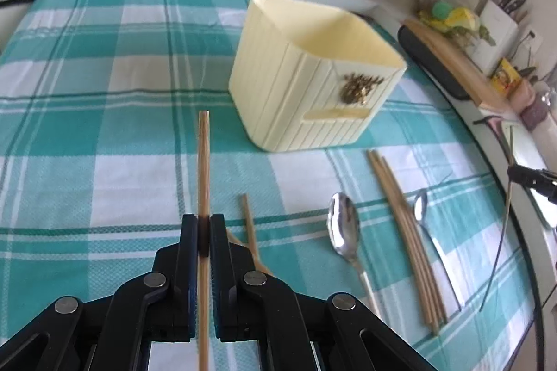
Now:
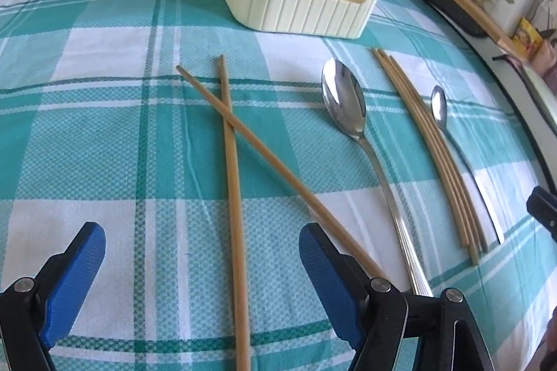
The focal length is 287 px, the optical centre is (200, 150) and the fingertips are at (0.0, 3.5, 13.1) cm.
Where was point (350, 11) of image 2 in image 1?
[353, 126]
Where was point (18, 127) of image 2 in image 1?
[73, 277]
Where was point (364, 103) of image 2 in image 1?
[358, 223]
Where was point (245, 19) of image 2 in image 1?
[260, 142]
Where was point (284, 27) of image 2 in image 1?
[294, 147]
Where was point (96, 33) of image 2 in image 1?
[121, 162]
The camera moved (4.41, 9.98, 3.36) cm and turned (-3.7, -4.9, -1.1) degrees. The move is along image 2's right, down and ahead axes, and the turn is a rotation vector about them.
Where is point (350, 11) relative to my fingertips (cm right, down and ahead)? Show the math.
Match in image 1: (353, 126)
Lens distortion: too large to triangulate
Depth ≈ 23.8 cm
Right of the camera ≈ 15.3 cm
Down from the camera ≈ -14.1 cm
From the fingertips = (right, down, depth) − fingertips = (15.3, -14.1, 23.8) − (0.0, 3.5, 13.1) = (15.3, -17.6, 10.7) cm
If I closed now, would that point be between the fingertips? no
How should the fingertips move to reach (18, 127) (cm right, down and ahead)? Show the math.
Match in image 1: (73, 277)
Lens distortion: too large to triangulate
Depth ≈ 17.0 cm
Right of the camera ≈ -12.7 cm
Down from the camera ≈ -1.6 cm
From the fingertips = (right, down, depth) − fingertips = (-12.7, -1.6, 17.0) − (0.0, 3.5, 13.1) = (-12.7, -5.1, 3.9) cm
If I closed now, would that point be between the fingertips? no
